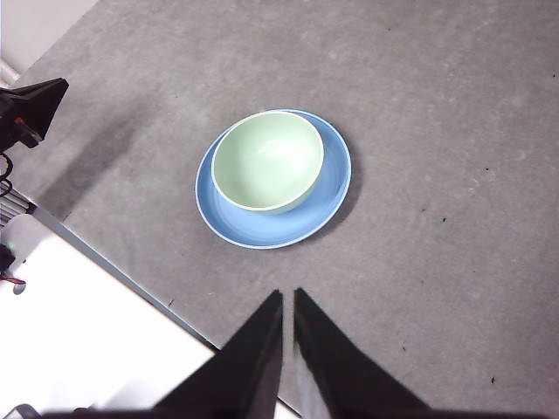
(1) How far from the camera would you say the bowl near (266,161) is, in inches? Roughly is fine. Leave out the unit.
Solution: 20
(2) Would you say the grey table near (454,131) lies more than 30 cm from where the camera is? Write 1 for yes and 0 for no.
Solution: 1
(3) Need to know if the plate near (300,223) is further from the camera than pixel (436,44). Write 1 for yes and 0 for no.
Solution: 0
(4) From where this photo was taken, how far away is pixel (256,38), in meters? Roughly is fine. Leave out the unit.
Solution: 0.63
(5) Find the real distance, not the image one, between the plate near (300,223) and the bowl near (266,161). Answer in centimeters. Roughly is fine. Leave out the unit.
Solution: 10
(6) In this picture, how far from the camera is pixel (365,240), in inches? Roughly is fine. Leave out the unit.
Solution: 18
